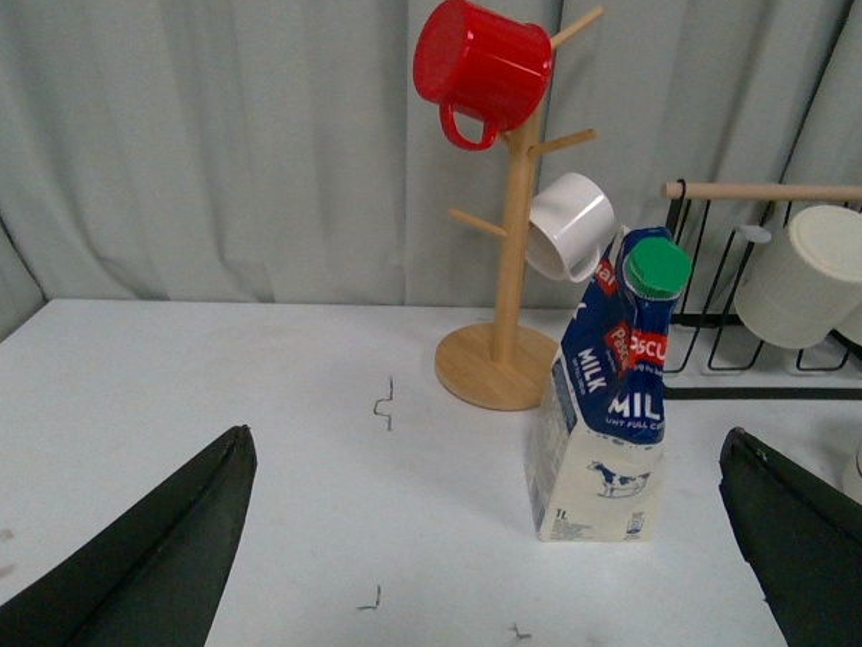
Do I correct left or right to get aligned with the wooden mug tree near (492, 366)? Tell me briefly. The wooden mug tree near (492, 366) lies to the gripper's right.
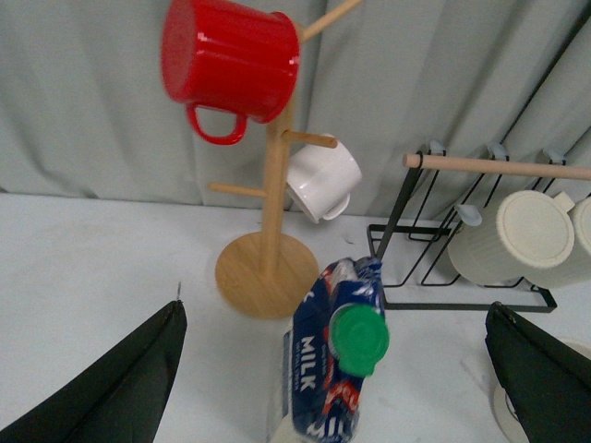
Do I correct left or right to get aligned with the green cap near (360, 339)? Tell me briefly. The green cap near (360, 339) lies to the gripper's right.
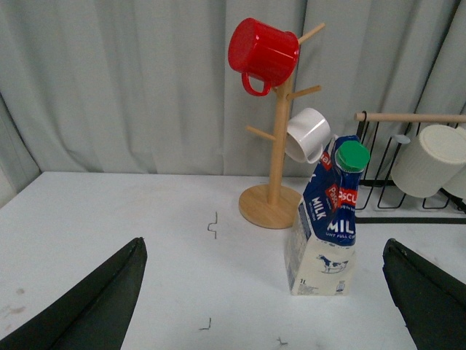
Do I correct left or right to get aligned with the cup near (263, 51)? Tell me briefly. The cup near (263, 51) lies to the gripper's right.
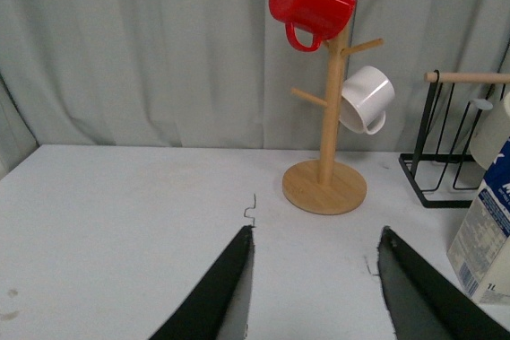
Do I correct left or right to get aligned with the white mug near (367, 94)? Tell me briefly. The white mug near (367, 94) lies to the gripper's right.
